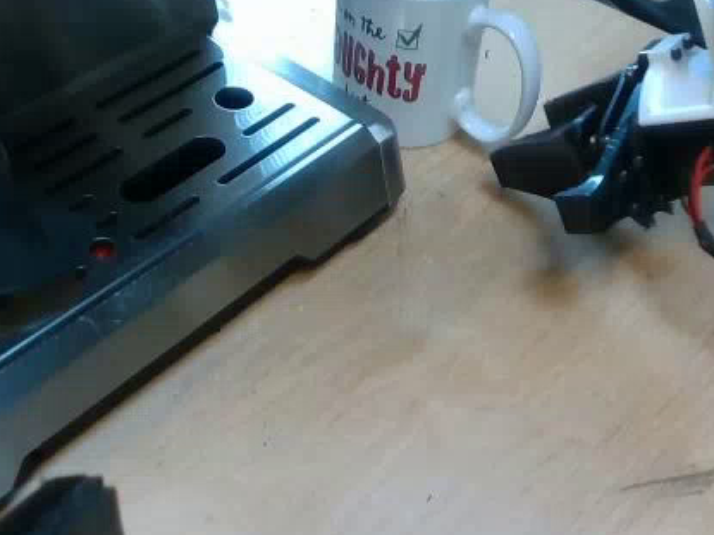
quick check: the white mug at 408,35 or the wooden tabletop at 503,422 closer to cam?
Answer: wooden tabletop
